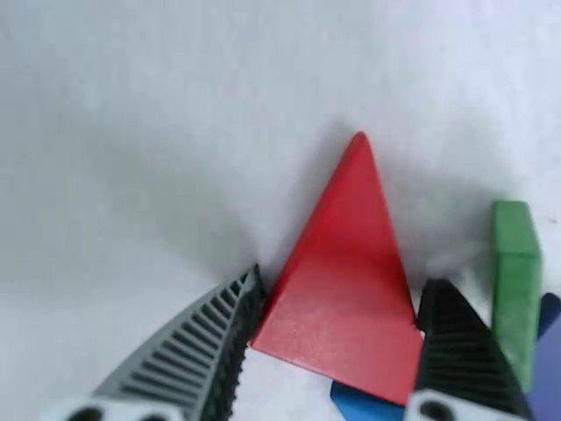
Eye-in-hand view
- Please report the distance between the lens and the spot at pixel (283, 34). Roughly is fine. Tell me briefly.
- Maybe 4 in.
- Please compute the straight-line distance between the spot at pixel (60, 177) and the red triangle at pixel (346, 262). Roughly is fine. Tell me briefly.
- roughly 3 in
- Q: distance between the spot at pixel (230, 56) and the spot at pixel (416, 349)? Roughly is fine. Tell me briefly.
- About 4 in.
